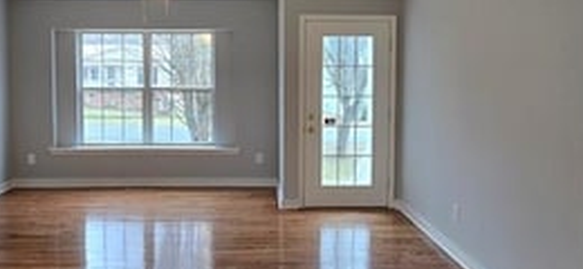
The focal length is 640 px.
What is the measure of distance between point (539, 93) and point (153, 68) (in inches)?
197

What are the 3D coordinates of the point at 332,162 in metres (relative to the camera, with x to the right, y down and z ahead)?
(0.40, 0.27, 6.41)

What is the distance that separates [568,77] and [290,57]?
339cm

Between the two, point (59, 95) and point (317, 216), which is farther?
point (59, 95)

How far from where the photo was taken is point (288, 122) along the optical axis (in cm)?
634

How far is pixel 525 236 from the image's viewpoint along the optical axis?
144 inches

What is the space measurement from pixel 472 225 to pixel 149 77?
14.3 ft

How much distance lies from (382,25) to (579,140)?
11.2ft

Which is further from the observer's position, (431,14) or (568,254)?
(431,14)

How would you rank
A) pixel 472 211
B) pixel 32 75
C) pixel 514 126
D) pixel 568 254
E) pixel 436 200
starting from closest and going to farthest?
1. pixel 568 254
2. pixel 514 126
3. pixel 472 211
4. pixel 436 200
5. pixel 32 75

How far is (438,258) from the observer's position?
15.7ft

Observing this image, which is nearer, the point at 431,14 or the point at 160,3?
the point at 431,14

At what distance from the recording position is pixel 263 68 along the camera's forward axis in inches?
295

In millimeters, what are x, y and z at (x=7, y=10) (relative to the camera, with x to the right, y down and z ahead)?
(-3271, -1433, 7100)

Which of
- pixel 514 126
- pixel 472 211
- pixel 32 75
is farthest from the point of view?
pixel 32 75

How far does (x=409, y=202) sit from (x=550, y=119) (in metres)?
2.90

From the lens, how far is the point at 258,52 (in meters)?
7.45

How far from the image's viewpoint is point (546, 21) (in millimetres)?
3348

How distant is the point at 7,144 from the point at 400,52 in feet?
15.0

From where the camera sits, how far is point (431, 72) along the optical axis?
539 centimetres

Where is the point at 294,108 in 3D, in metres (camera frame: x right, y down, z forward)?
(0.02, -0.26, 6.29)

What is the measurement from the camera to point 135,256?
4.69 m

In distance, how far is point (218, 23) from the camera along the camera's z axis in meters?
7.36
